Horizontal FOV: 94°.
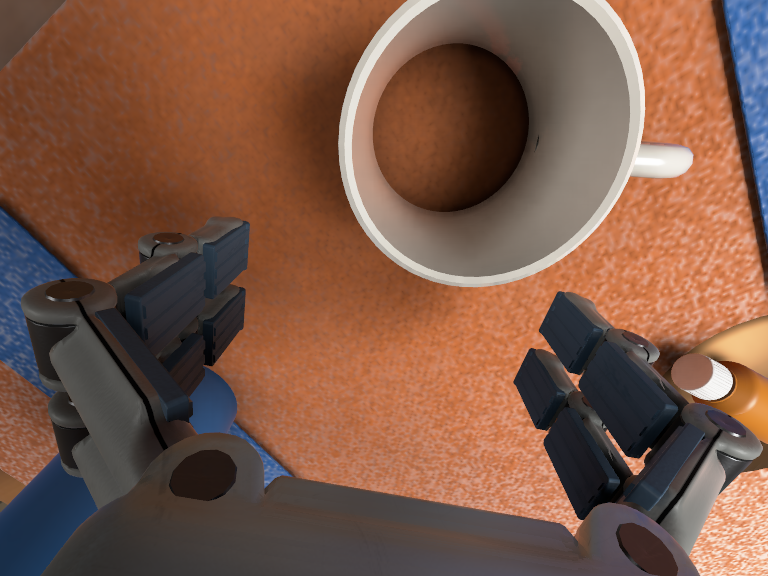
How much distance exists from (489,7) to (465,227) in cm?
8.5

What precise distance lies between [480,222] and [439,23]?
0.08 meters

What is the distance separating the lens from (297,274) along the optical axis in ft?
0.72

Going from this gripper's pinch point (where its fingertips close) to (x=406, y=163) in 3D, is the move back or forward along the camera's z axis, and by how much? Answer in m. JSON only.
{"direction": "forward", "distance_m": 0.041}

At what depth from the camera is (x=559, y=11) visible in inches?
3.99

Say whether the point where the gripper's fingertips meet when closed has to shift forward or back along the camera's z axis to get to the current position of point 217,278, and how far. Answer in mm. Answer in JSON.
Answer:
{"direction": "back", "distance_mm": 32}

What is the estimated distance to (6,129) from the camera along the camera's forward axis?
0.19 m

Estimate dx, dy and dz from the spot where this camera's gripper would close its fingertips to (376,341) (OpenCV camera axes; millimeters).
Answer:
(-9, 27, 91)

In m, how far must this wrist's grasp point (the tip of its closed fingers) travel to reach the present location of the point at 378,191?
0.05

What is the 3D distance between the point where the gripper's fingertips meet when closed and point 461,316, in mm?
93

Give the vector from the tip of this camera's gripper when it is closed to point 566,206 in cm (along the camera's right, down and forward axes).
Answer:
(6.3, -3.8, -1.6)

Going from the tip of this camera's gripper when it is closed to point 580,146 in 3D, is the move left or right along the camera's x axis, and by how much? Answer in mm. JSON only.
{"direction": "right", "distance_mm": 68}

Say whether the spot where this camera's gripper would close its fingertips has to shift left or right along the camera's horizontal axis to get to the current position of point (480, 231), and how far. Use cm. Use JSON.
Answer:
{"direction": "right", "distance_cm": 4.0}

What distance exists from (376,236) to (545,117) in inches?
4.00

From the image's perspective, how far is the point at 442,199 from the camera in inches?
7.77

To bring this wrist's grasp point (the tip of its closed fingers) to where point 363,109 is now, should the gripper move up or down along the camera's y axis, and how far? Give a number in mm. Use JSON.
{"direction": "up", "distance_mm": 69}

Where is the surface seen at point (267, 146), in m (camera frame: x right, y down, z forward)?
(-0.060, -0.073, 0.188)

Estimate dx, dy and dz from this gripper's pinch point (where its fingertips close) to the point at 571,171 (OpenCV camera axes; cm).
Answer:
(6.7, -5.3, -1.1)

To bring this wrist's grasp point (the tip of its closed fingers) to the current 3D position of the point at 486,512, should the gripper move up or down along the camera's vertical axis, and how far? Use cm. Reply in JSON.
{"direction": "down", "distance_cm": 2.6}

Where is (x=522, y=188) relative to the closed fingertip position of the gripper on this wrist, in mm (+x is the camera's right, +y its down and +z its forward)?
(61, -56, 23)
